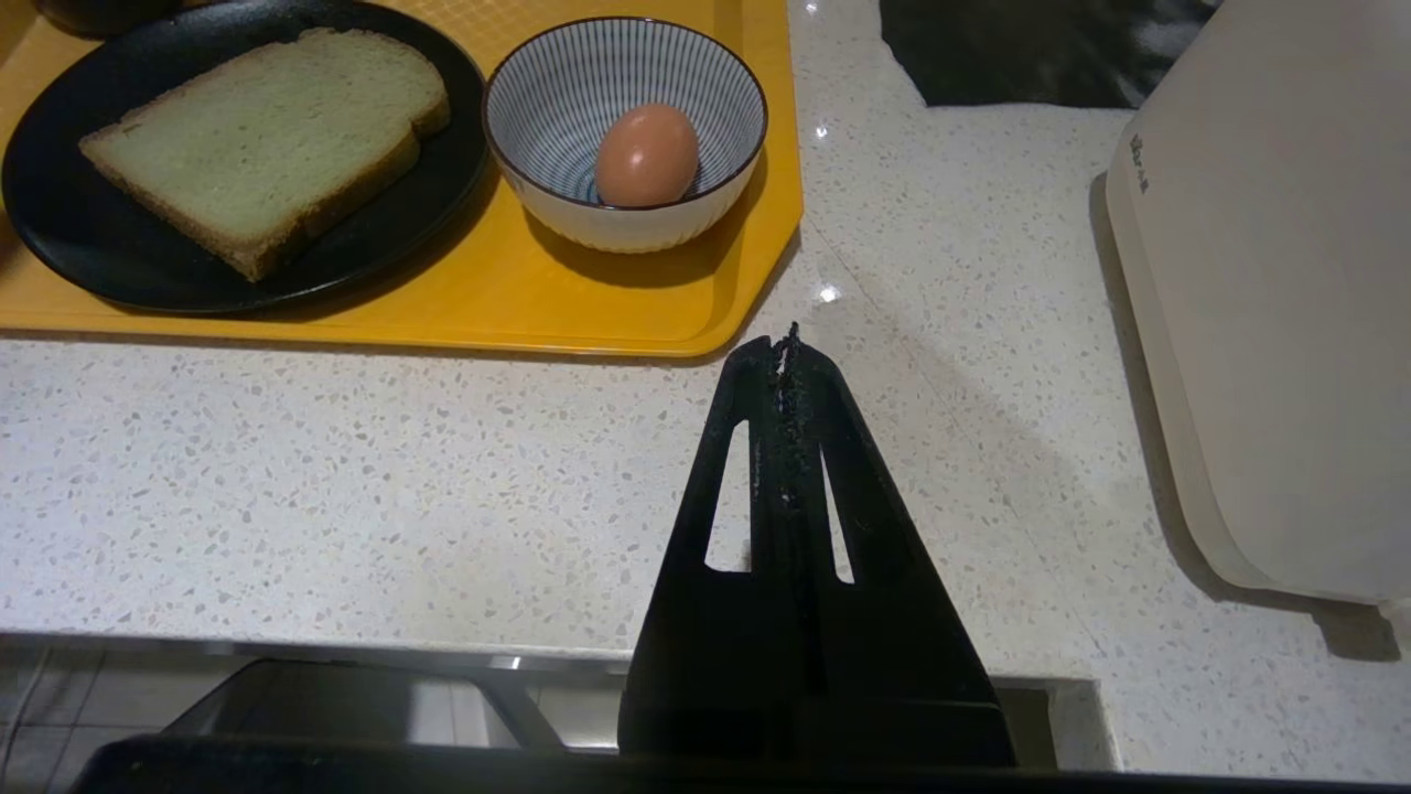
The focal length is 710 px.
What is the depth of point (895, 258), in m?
0.338
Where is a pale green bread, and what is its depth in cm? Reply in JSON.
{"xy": [271, 139], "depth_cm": 31.0}
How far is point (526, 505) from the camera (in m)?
0.269
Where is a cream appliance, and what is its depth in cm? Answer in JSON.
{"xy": [1280, 330], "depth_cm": 22.5}
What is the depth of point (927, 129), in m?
0.384
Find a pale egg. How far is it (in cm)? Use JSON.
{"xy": [647, 154], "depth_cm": 29.4}
